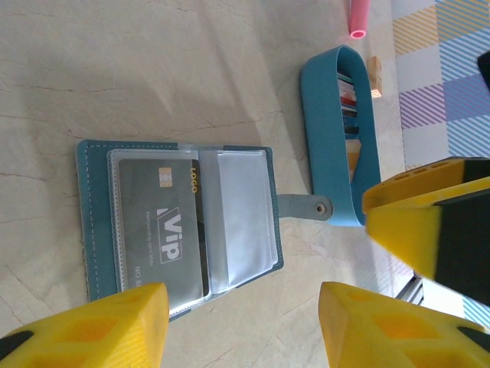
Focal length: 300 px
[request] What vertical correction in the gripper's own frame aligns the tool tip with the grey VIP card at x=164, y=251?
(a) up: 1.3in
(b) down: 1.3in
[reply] (b)
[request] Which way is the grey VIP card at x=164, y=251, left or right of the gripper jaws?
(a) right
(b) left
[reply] (b)
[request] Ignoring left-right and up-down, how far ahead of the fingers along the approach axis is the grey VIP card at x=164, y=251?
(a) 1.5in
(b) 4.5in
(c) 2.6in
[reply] (c)
